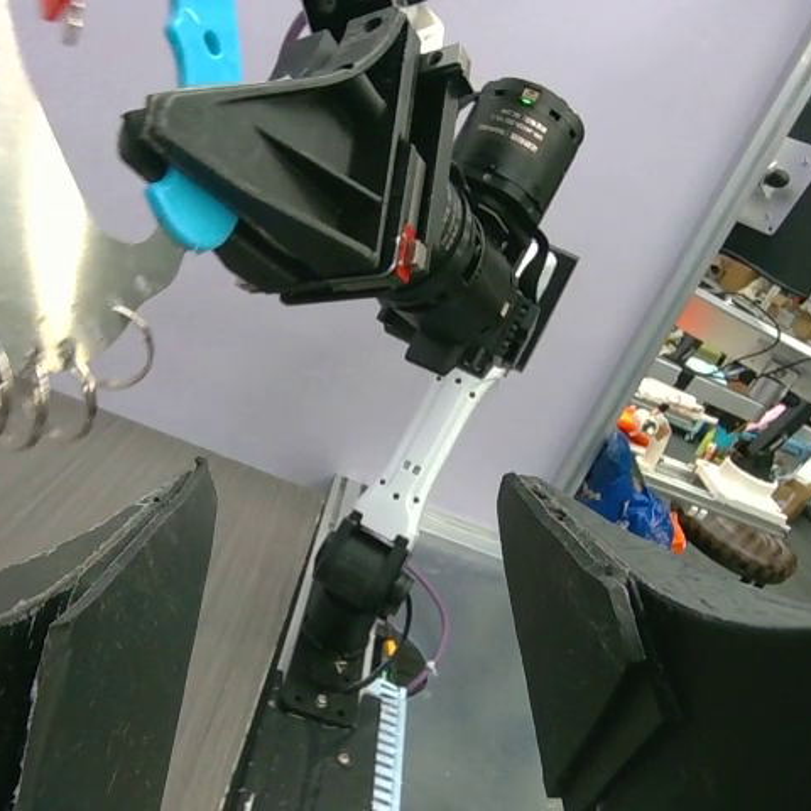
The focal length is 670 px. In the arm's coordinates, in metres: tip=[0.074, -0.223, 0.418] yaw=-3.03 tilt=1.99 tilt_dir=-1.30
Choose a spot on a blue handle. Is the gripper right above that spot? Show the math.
Blue handle: pixel (201, 26)
Where the gripper would land: below the picture
Gap right in the picture ~ -0.074 m
Gap up in the picture ~ 0.080 m
Picture right, in the arm's axes = (cos(yaw), sin(yaw)) = (cos(-3.03), sin(-3.03)) = (-0.994, -0.111)
Picture up, in the arm's axes = (-sin(yaw), cos(yaw)) = (0.111, -0.994)
Move = gap right * picture right + gap up * picture up = -0.074 * (-0.994, -0.111) + 0.080 * (0.111, -0.994) = (0.082, -0.071) m
Target = tip + move = (0.074, -0.223) + (0.082, -0.071) = (0.156, -0.294) m
Length of the move = sqrt(0.082**2 + (-0.071)**2) = 0.108 m
Lined up (within 0.02 m)? 0.108 >= 0.02, so no
